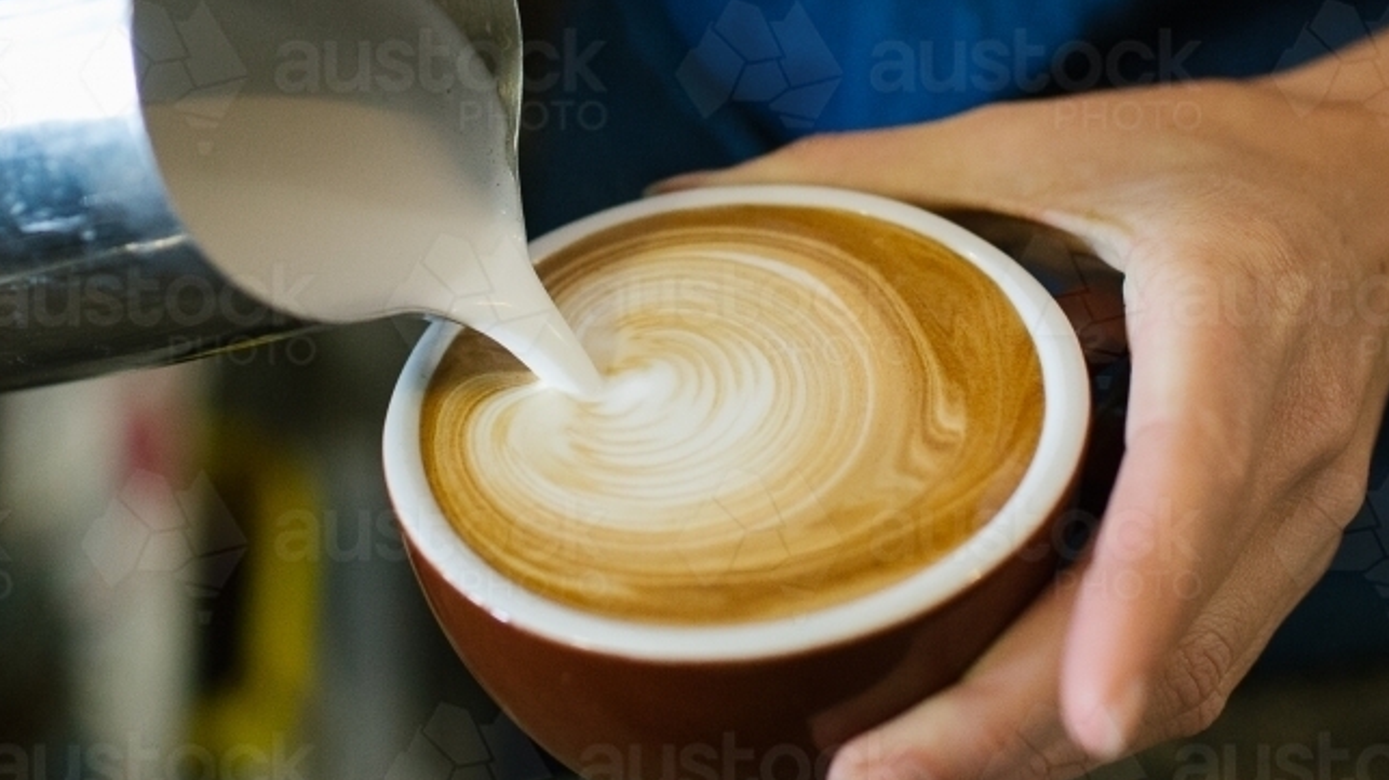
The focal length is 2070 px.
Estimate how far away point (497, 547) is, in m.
0.302
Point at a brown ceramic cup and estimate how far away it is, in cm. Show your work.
Pixel: (746, 673)
Edges: (493, 692), (1083, 459)
Size in pixels = sqrt((1083 - 493)**2 + (692 - 459)**2) = 634 px
Actual size ~ 8.8 cm
Depth = focal length * actual size / size in pixels = 2070 * 8.8 / 634 = 28.7 cm
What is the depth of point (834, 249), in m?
0.350
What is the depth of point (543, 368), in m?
0.328
